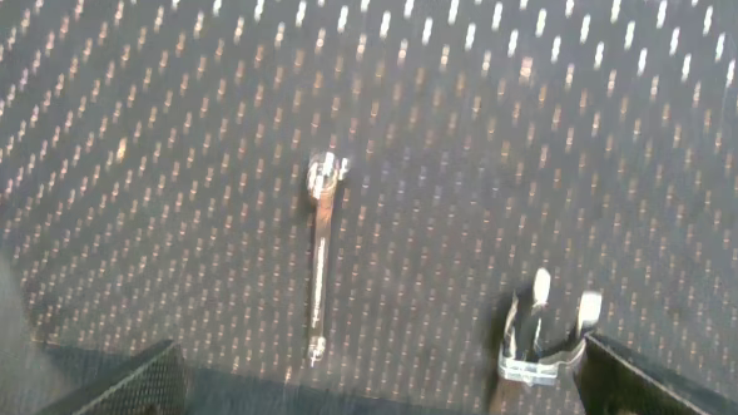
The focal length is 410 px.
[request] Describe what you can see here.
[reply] A shiny metal tool that looks like a wrench is on a dark surface with rows of pale specks, with a pronged, pale-tipped object at the lower right and dark gripper parts at the bottom edge.
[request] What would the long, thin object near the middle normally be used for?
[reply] It looks like a wrench, which is used for tightening or loosening nuts and bolts.
[request] The wrench at (320, 256) is less than 60 cm from camera, true? Write 1 for yes and 0 for no.
[reply] 1
[request] If you stretched a string from the wrench at (320, 256) straight to the spot at pixel (654, 147), how long would it be (centimeters)?
[reply] about 23.6 cm
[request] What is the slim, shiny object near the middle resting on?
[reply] A dark surface with pale specks
